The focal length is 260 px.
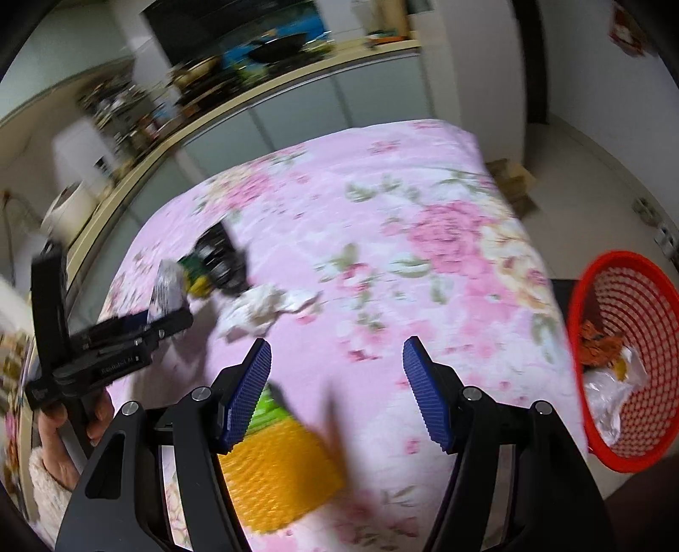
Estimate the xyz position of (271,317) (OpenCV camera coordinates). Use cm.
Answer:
(-5.4, 3.2, 21.1)

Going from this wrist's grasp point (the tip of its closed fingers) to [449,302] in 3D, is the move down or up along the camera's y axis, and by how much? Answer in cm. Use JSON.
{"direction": "up", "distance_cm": 2.0}

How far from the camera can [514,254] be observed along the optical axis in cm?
17.0

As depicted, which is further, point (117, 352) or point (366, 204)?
point (366, 204)

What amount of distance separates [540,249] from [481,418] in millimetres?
1139

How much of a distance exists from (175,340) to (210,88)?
119.3cm

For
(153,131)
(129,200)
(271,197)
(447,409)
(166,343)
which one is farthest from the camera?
(153,131)

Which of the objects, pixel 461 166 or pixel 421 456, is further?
pixel 461 166

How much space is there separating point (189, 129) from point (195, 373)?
1138 millimetres

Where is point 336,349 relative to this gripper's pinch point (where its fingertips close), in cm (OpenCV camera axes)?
(-0.1, 1.3, 5.0)

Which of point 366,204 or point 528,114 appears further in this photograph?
point 528,114

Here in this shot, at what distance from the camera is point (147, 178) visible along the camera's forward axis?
77.9 cm

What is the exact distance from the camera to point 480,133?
77.7cm

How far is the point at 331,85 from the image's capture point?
2.762 ft

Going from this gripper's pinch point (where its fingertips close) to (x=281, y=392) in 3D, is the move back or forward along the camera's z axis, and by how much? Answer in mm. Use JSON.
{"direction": "forward", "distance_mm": 43}

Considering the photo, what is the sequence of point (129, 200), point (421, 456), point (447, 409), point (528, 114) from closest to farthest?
point (447, 409) → point (421, 456) → point (129, 200) → point (528, 114)

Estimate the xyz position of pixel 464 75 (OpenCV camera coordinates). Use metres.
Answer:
(0.429, -0.682, 0.597)

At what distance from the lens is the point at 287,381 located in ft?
0.579

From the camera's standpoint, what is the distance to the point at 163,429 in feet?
0.197

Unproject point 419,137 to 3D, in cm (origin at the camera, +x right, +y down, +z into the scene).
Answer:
(11.5, -19.8, 31.5)

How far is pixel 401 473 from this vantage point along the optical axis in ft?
0.374

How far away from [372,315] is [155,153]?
1174 mm

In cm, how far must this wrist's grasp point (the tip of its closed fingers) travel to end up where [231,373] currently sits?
5.7

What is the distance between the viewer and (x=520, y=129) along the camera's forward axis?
73.5 cm

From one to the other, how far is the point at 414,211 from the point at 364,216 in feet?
0.159

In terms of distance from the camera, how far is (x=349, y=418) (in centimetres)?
14.6

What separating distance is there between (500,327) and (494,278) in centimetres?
3.9
